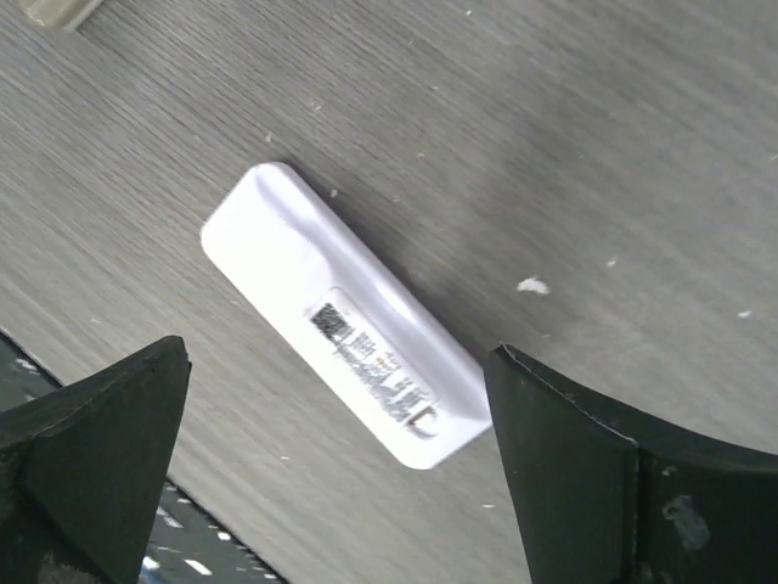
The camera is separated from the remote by 20 cm.
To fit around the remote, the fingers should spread 5 cm.
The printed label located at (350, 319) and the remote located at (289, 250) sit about 3 cm from each other.
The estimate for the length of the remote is 13 cm.
